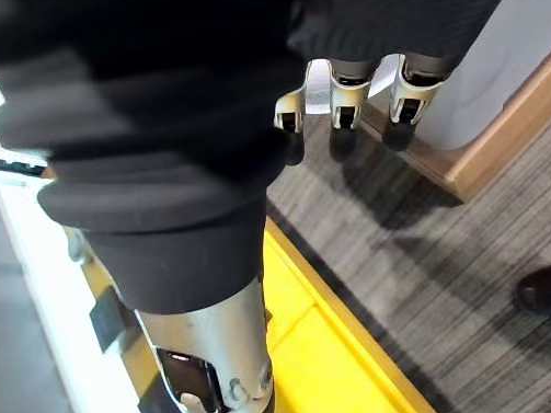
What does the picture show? A wrist-camera view of a robotic hand with black covering and metallic fingers above a bright yellow object, with a striped grey floor and a wood-edged white surface nearby.
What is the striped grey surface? A carpeted floor
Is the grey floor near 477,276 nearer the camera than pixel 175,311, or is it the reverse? pixel 175,311
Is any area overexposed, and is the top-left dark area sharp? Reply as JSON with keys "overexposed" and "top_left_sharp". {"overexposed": true, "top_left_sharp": false}
